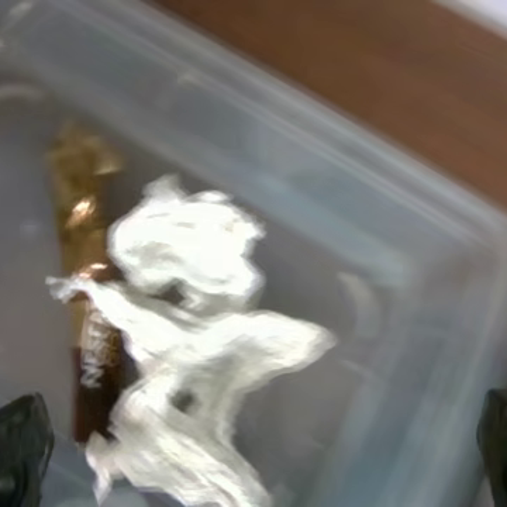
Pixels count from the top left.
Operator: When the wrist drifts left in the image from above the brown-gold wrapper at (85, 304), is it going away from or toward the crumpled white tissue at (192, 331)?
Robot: away from
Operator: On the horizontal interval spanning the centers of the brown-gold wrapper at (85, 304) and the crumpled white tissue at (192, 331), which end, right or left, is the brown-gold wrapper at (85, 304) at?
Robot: left
